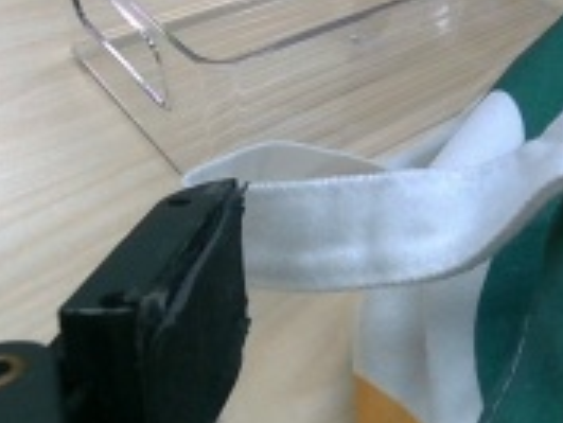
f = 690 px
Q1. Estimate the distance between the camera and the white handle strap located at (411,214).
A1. 12.8 centimetres

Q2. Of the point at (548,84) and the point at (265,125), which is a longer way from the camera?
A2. The point at (265,125)

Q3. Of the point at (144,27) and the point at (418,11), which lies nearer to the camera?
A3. The point at (144,27)

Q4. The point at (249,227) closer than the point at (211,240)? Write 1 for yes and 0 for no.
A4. 0

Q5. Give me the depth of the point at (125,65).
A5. 34.6 centimetres

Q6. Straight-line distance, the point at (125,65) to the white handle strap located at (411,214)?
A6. 25.0 centimetres

